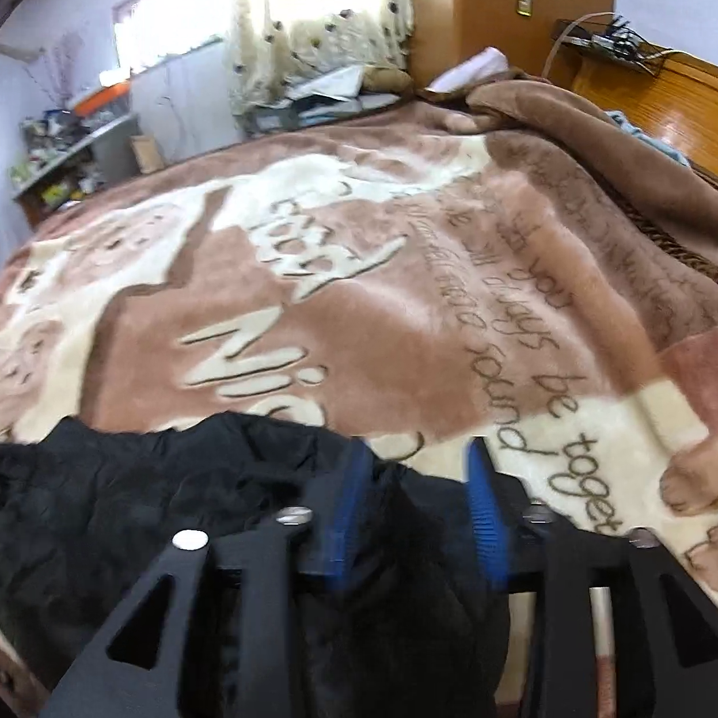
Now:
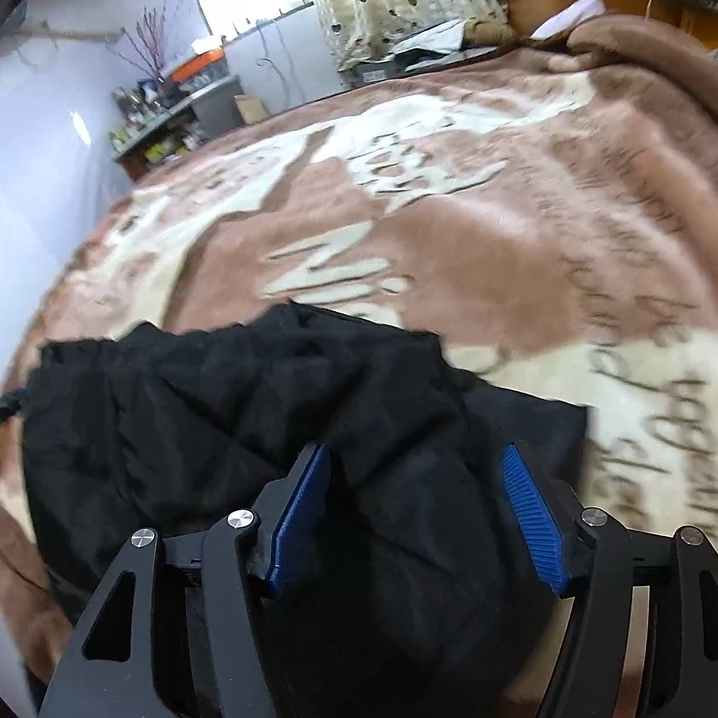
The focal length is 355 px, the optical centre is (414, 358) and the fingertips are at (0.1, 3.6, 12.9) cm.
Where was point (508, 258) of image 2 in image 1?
[417, 351]
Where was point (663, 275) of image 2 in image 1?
[555, 353]
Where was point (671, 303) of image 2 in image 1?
[563, 378]
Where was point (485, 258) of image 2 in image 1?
[396, 350]
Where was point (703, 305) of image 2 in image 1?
[591, 375]
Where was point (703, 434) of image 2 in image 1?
[598, 481]
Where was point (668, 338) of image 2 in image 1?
[562, 408]
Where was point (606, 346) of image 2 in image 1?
[508, 424]
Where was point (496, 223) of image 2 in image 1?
[403, 314]
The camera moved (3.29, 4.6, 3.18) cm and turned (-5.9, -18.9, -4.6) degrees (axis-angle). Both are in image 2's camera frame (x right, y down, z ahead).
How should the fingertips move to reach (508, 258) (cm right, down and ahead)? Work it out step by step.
Match in image 1: (417, 351)
Lens distortion: too large to triangulate
Estimated depth: about 27.8 cm
Right of the camera: about 7.8 cm
Down from the camera: about -8.3 cm
Offset = (right, down, depth) - fingertips = (7.8, -8.3, 27.8) - (0.1, 3.6, 12.9) = (7.7, -11.9, 14.9) cm
Between the fingers? no
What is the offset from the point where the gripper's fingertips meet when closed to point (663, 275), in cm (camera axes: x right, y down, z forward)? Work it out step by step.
Match in image 1: (555, 353)
Lens distortion: too large to triangulate
Estimated depth: about 22.9 cm
Right of the camera: about 20.1 cm
Down from the camera: about -6.7 cm
Offset = (right, down, depth) - fingertips = (20.1, -6.7, 22.9) - (0.1, 3.6, 12.9) = (20.0, -10.3, 10.0) cm
Between the fingers? no
